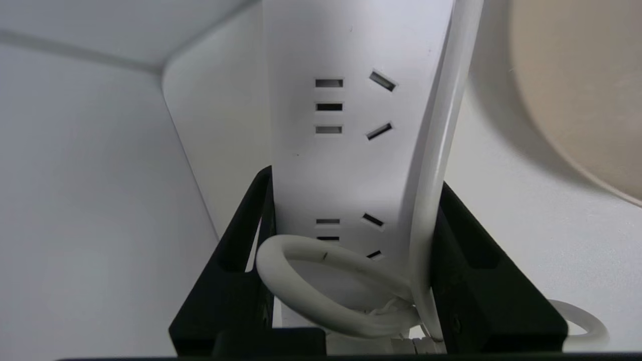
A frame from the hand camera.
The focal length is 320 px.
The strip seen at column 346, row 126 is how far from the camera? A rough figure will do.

9 centimeters

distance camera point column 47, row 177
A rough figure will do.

20 centimeters

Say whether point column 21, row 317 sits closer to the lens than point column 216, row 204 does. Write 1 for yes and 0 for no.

1

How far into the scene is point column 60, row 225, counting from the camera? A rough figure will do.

20 centimeters

